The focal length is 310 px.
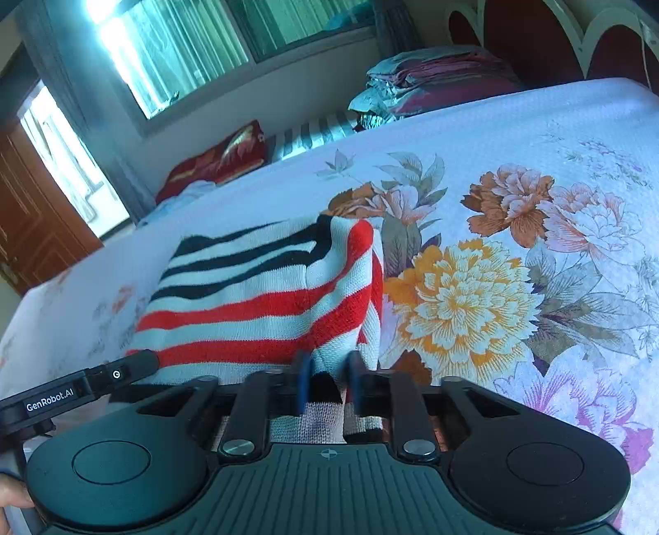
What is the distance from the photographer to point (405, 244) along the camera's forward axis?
255mm

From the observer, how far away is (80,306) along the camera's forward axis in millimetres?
441

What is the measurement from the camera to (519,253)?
202mm

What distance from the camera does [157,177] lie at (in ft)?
5.65

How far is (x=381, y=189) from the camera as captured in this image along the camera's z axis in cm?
31.9

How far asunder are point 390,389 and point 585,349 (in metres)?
0.15

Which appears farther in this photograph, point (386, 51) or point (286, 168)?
point (386, 51)

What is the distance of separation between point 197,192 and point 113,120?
130.4 cm

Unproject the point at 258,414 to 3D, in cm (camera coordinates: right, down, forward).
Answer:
(-1.7, 3.0, 6.7)

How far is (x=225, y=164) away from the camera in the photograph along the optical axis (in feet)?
4.23

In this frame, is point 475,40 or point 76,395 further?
point 475,40

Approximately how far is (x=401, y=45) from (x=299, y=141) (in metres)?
0.82

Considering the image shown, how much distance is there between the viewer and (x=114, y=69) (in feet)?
3.99

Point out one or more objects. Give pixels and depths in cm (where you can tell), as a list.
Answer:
- garment [264,296]: 20.8 cm
- wooden door [29,214]

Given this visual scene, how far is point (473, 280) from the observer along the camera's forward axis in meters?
0.20

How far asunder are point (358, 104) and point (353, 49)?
0.64 metres

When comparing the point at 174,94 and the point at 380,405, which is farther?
the point at 174,94

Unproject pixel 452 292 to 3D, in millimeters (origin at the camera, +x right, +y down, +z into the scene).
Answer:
(87, 5, 206)
